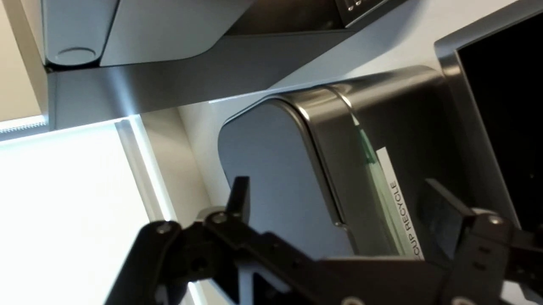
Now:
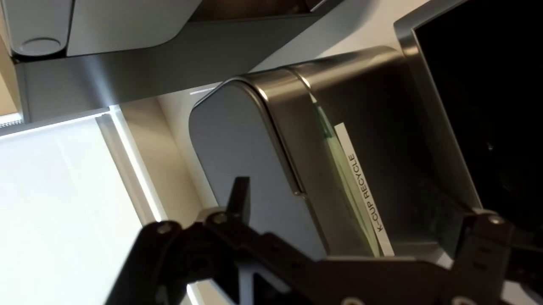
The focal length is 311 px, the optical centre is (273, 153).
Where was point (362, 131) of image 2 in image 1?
[403, 156]
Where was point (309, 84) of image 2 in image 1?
[350, 104]
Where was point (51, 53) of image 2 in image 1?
[85, 63]
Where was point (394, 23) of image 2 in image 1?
[435, 42]
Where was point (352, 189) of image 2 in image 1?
[394, 220]
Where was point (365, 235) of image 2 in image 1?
hidden
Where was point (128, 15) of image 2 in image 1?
[166, 27]
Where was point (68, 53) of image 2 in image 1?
[102, 63]
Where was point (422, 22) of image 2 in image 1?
[466, 43]
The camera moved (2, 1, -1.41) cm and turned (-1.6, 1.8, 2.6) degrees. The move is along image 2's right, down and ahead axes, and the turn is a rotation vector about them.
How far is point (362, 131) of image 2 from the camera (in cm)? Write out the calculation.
In image 1: (403, 156)
Lens distortion: small
Without the rotation = (403, 156) rotated by (1.6, -1.8, -2.6) degrees = (392, 142)
Parallax in x = 392 - 362 = 30 px
Pixels from centre = 392 - 273 = 119 px
Depth = (focal length × move right - pixels from centre × move ahead) / parallax = (311 × 2 - 119 × (-1.41)) / 30 = (622 - (-167.79)) / 30 = 789.79 / 30 = 26.3 cm
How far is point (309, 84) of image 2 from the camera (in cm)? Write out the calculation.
In image 1: (350, 104)
Lens distortion: small
Without the rotation = (350, 104) rotated by (1.6, -1.8, -2.6) degrees = (338, 92)
Parallax in x = 338 - 309 = 29 px
Pixels from centre = 338 - 273 = 65 px
Depth = (focal length × move right - pixels from centre × move ahead) / parallax = (311 × 2 - 65 × (-1.41)) / 29 = (622 - (-91.65)) / 29 = 713.65 / 29 = 24.6 cm
